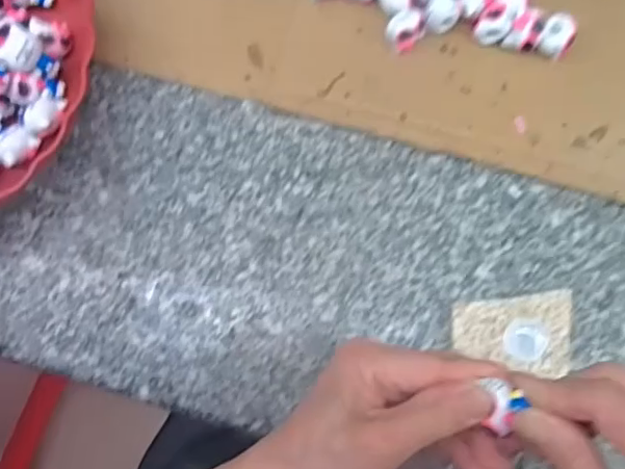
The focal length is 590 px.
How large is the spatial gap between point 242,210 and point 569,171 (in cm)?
21.5

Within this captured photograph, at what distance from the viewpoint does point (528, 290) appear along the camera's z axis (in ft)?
1.250

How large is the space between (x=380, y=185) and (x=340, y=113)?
56 millimetres

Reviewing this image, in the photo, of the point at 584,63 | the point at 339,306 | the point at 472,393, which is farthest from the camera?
the point at 584,63

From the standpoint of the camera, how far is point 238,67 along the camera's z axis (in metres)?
0.403

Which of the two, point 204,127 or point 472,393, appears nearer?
point 472,393

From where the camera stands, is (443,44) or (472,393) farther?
(443,44)

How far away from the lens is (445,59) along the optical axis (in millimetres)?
406

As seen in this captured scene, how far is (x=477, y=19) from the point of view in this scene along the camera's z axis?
1.309 feet

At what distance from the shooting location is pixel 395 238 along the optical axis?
0.385m

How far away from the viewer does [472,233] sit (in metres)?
0.388

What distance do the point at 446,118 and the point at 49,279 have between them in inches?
11.09

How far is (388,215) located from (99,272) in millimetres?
191

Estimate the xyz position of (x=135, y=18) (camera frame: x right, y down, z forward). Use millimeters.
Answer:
(-125, -152, 409)

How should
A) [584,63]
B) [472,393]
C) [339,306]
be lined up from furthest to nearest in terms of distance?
[584,63], [339,306], [472,393]

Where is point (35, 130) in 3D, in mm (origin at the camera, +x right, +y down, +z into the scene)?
(-177, -66, 369)

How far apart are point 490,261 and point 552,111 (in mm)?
111

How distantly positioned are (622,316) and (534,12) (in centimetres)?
20.4

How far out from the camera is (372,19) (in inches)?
16.14

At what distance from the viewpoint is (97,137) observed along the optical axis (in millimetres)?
392

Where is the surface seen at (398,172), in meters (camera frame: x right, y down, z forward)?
(0.057, -0.042, 0.395)

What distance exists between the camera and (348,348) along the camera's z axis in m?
0.284

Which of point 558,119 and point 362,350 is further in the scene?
point 558,119
